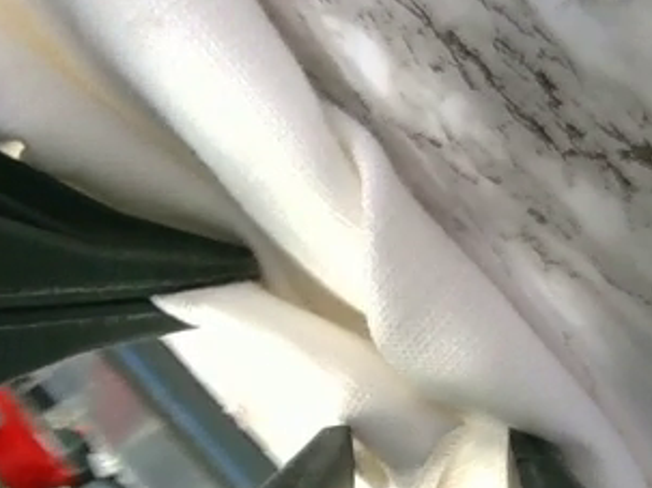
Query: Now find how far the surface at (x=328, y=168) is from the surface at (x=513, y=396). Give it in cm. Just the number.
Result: 4.6
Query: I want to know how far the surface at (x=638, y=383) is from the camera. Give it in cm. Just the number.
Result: 11.7
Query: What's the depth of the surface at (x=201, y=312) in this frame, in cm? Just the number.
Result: 16.8
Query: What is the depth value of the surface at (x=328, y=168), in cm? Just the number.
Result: 13.5
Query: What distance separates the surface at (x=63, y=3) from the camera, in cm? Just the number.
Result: 15.1
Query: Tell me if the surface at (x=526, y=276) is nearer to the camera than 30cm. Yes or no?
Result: yes
